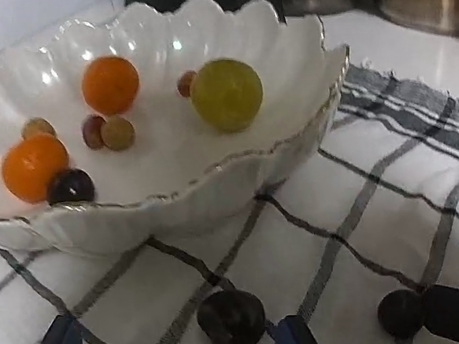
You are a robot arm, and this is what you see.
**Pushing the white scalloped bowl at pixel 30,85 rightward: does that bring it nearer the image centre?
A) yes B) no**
A

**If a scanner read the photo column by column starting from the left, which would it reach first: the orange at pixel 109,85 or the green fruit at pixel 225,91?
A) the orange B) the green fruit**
A

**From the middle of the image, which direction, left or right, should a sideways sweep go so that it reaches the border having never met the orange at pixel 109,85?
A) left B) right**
B

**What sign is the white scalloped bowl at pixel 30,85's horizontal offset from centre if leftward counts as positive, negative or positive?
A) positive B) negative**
A

